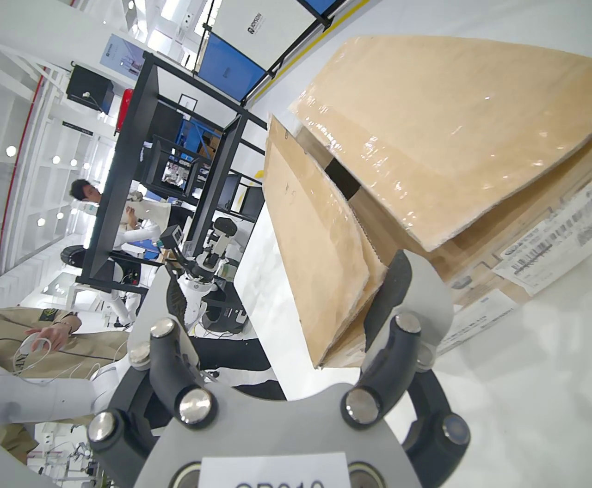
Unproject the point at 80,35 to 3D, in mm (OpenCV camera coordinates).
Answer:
(-2804, -2877, 2634)

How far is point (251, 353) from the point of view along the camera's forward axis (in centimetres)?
106.8

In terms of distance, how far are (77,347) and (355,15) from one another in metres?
2.98

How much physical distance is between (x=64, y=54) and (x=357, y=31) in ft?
12.50

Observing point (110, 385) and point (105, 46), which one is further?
point (105, 46)

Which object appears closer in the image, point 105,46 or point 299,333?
point 299,333

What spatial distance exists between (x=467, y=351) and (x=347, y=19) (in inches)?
111.32

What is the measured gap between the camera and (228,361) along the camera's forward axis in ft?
3.23

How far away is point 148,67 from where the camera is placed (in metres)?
0.67

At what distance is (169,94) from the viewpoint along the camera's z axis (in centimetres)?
316.4

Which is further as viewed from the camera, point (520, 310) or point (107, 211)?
point (107, 211)

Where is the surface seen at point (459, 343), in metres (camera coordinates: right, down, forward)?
(0.180, 0.102, 0.230)

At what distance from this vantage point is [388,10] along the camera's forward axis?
1474 mm

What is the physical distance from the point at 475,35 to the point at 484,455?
5.128 ft

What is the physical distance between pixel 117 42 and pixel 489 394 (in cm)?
474.9

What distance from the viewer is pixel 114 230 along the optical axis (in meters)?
0.93

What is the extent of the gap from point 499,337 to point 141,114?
1.07 metres

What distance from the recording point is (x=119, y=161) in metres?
0.72

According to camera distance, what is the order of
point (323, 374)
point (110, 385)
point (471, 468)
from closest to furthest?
1. point (471, 468)
2. point (323, 374)
3. point (110, 385)

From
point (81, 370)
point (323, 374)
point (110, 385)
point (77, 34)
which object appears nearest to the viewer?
point (323, 374)

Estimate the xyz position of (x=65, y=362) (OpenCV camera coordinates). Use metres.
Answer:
(-0.732, 0.379, 0.702)

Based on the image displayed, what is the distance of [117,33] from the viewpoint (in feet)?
9.12

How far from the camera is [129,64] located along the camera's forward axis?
116.97 inches
